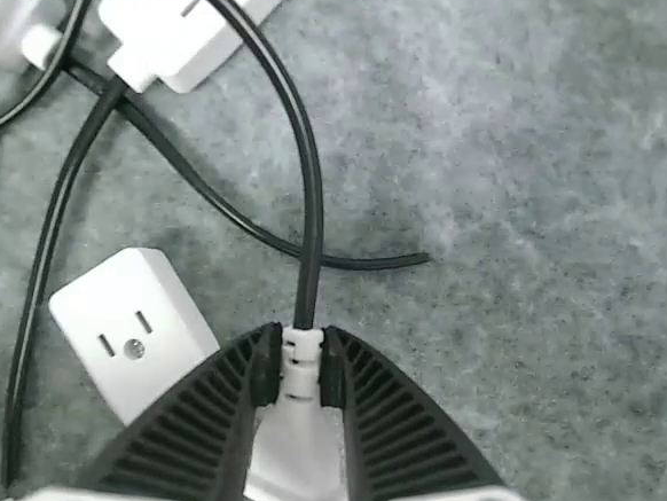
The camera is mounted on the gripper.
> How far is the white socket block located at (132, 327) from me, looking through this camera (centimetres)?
13.9
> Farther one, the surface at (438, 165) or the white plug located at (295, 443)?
surface at (438, 165)
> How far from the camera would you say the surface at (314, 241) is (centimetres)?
12.6
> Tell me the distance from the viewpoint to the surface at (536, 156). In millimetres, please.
158
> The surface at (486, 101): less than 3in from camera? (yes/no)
no
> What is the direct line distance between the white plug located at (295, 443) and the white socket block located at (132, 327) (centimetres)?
5.3
